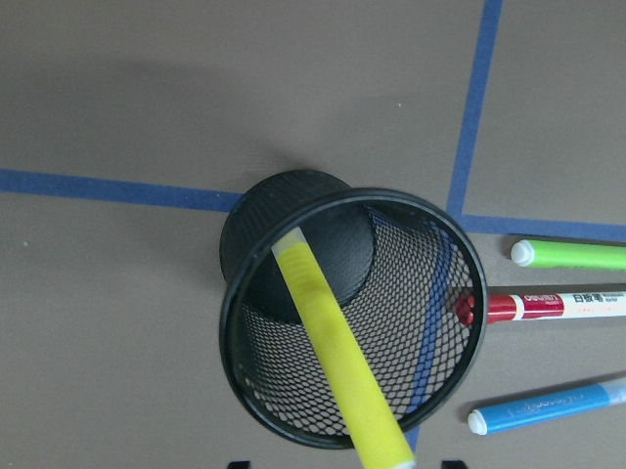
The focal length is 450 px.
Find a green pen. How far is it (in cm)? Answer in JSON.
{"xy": [544, 254], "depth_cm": 25.7}
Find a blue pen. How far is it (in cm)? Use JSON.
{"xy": [522, 412], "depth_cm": 28.3}
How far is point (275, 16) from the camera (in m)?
0.206
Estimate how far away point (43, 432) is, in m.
0.226
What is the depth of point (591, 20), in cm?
24.2
